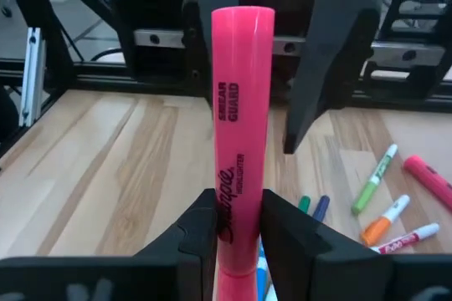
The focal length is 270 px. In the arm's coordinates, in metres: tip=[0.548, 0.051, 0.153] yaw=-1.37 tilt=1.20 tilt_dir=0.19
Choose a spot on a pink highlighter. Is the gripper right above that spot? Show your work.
Pink highlighter: pixel (242, 125)
Where the gripper would land: (237, 197)
Gap right in the image ≈ -0.003 m
Gap up in the image ≈ -0.003 m
Image right, in the arm's axes = (cos(yaw), sin(yaw)) = (cos(-1.37), sin(-1.37)) = (0.199, -0.980)
Image up, in the arm's axes = (-sin(yaw), cos(yaw)) = (0.980, 0.199)
Move = gap right × image right + gap up × image up = -0.003 × (0.199, -0.980) + (-0.003) × (0.980, 0.199) = (-0.004, 0.002) m
Target = tip + move = (0.548, 0.051) + (-0.004, 0.002) = (0.544, 0.053) m
Distance to move = √((-0.004)² + 0.002²) = 0.004 m
Lined up (within 0.02 m)? 0.004 < 0.02, so yes
